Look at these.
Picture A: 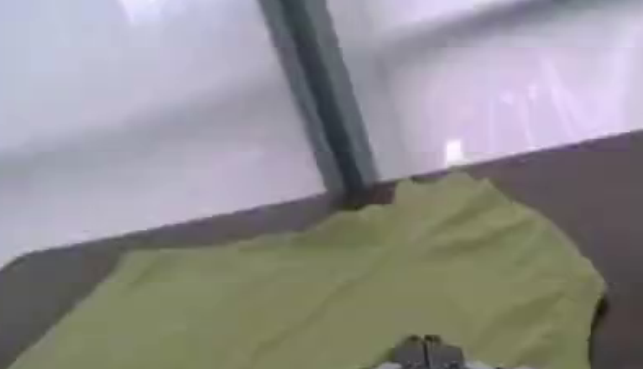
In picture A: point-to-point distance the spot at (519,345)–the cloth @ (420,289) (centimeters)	11.1
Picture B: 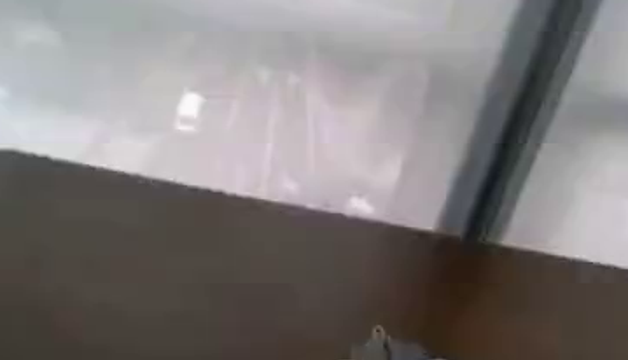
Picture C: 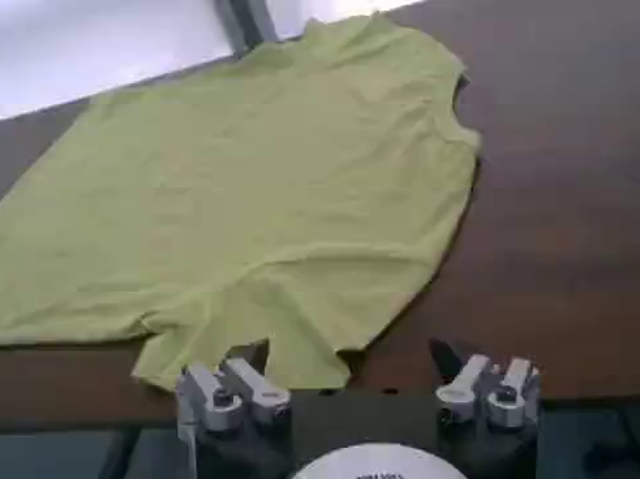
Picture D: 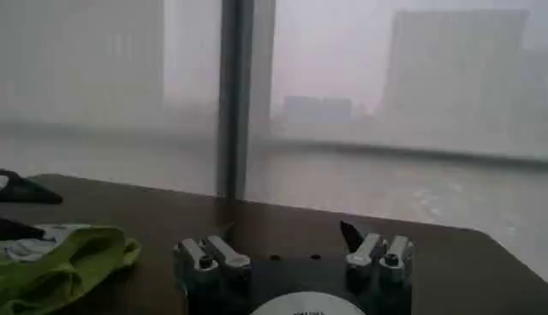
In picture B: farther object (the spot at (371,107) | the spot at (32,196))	spot at (371,107)
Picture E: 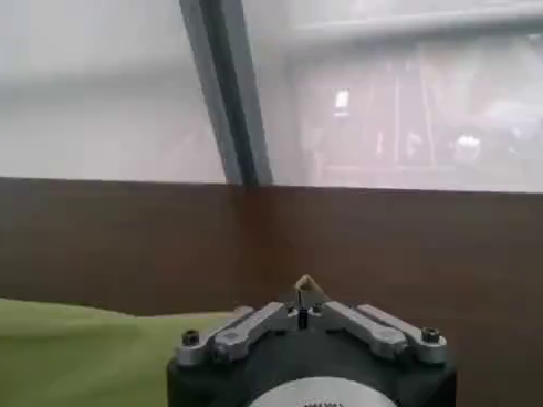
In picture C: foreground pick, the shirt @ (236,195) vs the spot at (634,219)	spot at (634,219)
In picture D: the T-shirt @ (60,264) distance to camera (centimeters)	32.3
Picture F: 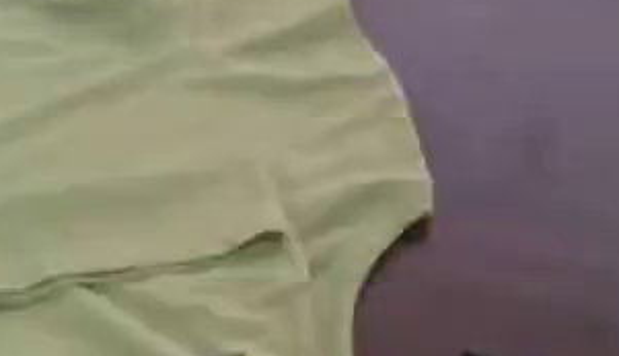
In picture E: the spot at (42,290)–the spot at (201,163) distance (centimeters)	38.9
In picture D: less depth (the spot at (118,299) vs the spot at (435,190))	spot at (118,299)
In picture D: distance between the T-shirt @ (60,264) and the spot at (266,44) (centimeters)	73.6
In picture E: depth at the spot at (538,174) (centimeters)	58.9
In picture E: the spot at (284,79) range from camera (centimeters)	62.0
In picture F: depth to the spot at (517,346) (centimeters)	28.5
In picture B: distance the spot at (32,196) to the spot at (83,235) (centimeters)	7.1
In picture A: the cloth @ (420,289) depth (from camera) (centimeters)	44.2
